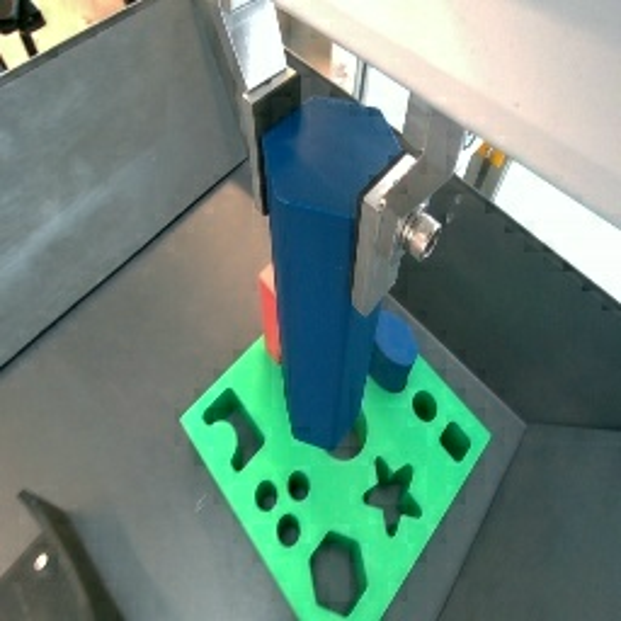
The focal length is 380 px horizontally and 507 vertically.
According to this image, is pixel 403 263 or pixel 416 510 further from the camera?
pixel 403 263

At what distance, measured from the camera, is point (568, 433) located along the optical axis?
0.405 meters

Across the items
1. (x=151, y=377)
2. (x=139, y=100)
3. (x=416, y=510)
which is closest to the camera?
(x=416, y=510)

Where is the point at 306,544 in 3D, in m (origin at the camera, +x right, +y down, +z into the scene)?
(0.003, 0.161, 0.345)

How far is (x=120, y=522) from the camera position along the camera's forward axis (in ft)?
1.287

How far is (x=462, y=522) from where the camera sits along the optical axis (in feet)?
1.315

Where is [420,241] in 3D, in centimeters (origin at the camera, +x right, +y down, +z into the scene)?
(3.2, -1.4, 10.4)

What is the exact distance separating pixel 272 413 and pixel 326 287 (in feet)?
0.894

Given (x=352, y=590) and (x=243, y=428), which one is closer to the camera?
(x=352, y=590)

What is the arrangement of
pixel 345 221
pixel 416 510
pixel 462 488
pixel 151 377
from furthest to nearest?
pixel 151 377 > pixel 462 488 > pixel 416 510 > pixel 345 221

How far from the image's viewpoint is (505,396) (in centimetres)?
45.5

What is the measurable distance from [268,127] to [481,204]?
13.06 inches

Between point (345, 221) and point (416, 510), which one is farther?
point (416, 510)

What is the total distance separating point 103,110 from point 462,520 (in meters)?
0.586

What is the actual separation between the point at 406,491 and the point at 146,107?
1.658 feet

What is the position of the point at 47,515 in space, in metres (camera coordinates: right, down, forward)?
(-0.234, 0.141, 0.343)

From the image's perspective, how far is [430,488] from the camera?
36.7cm

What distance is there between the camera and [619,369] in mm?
357

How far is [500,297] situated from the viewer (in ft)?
1.359

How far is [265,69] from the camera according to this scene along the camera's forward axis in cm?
12.8

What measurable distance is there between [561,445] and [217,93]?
57.9cm

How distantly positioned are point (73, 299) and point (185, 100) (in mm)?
267

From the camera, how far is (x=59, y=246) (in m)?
0.483
